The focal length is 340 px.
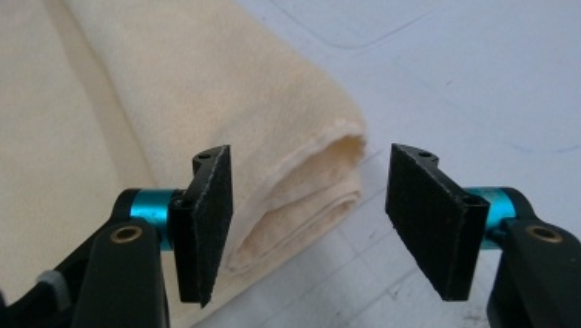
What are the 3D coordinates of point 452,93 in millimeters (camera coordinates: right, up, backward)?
(102, 45, -215)

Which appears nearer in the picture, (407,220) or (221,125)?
(407,220)

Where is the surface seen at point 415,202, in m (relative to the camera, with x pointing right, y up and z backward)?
(0.033, -0.010, -0.090)

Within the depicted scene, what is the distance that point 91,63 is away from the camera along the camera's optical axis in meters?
0.246

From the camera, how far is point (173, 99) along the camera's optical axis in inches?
6.90

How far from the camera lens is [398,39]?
0.800 ft

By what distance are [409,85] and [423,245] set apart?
15.8 cm

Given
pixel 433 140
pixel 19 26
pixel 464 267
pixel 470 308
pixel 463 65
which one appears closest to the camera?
pixel 464 267

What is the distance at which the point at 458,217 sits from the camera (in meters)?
0.073

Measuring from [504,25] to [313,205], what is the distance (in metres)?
0.208

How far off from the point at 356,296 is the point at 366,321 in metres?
0.011

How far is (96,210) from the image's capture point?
17.7 cm

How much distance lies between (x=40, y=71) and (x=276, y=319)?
0.252m

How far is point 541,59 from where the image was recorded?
0.746ft

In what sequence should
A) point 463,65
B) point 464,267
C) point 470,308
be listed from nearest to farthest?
point 464,267 → point 470,308 → point 463,65

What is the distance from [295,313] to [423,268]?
0.082 m

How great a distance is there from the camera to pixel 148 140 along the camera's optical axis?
16.5 cm

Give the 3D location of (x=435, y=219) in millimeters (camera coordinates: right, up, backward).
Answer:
(34, -13, -81)

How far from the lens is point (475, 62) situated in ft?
0.749

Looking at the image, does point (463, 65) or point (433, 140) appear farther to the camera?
point (463, 65)

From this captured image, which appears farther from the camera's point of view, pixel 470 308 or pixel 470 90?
pixel 470 90

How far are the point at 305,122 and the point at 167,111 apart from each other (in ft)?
0.264

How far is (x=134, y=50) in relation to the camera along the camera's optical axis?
7.65 inches
